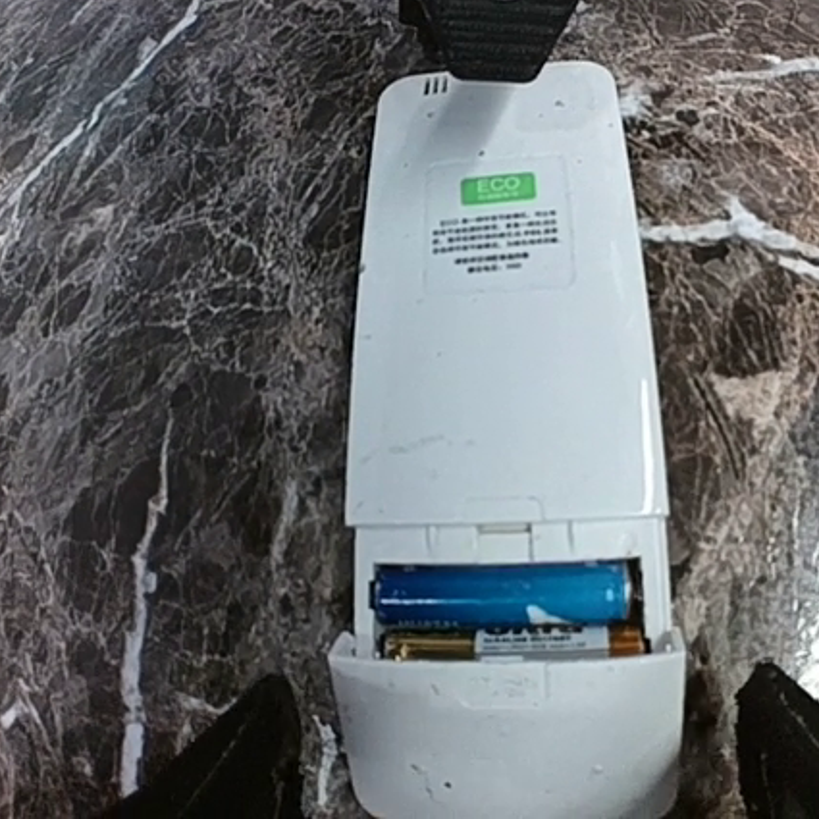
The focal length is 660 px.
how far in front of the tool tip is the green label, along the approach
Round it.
0.07 m
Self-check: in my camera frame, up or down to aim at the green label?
Up
